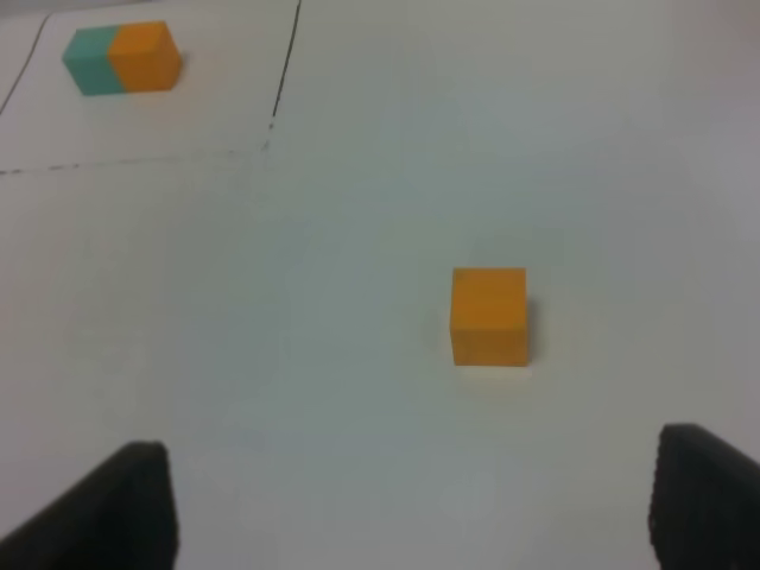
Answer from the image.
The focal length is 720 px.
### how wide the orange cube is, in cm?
4.0 centimetres wide.

